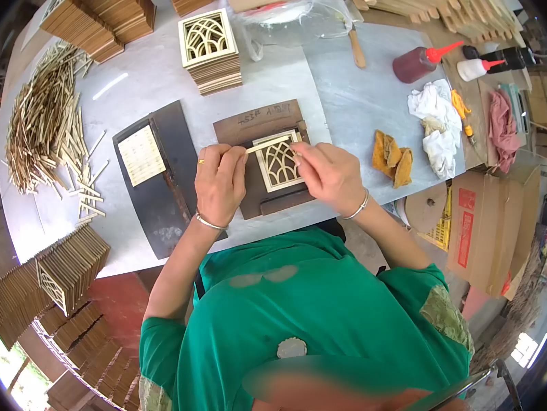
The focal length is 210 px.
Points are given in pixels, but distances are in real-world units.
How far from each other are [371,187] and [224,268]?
316mm

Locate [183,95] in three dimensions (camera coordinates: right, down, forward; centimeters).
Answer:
(-15.5, -19.1, 30.4)

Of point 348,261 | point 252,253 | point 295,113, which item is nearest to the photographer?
point 348,261

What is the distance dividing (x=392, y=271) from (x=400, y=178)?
17.0 cm

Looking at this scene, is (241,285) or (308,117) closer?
(241,285)

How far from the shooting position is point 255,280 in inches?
9.58

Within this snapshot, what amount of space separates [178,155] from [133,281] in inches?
23.99

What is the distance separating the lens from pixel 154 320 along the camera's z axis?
0.273 m

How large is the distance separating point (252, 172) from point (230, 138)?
2.62 inches

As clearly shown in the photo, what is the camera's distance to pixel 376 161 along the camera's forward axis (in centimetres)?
34.6

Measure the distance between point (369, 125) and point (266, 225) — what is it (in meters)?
0.272

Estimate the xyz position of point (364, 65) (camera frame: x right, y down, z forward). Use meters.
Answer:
(0.182, -0.279, 0.322)

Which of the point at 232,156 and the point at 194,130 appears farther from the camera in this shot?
the point at 194,130

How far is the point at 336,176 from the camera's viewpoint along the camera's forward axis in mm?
255

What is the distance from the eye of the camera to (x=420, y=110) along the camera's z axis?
0.343 meters

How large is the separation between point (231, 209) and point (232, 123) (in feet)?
0.472

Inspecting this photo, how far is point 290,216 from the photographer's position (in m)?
0.375

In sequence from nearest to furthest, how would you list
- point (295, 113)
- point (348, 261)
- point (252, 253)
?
point (348, 261) < point (295, 113) < point (252, 253)

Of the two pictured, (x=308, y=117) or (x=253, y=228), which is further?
(x=253, y=228)

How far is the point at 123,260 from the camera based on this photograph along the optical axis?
14.71 inches

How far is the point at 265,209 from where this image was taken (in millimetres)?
346

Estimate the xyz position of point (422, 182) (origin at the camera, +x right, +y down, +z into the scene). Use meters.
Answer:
(0.335, -0.052, 0.386)

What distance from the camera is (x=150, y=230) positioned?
14.03 inches
